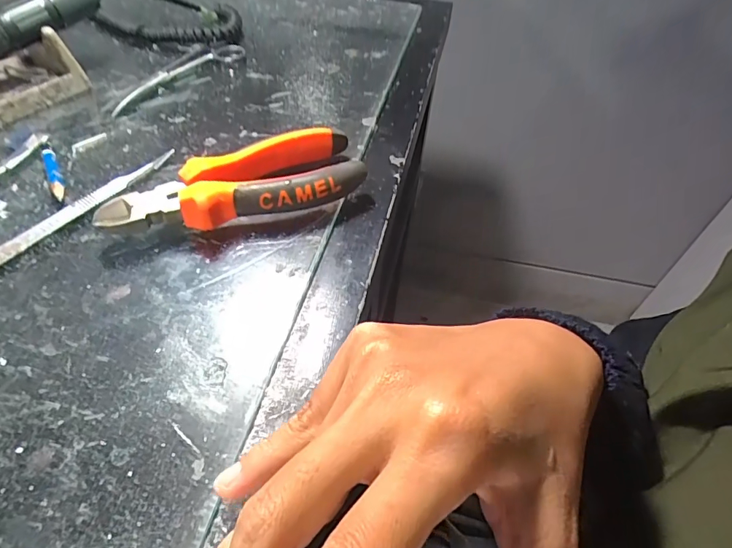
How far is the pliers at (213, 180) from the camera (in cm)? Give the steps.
Edge pixels: (98, 227), (362, 161)
Physical size across the line of sight: about 16.4 cm
Apparent size = sqrt((362 - 98)^2 + (227 - 161)^2) = 272 px
Focal length: about 450 px
Distance from the camera = focal length * physical size / apparent size = 450 * 16.4 / 272 = 27.1 cm
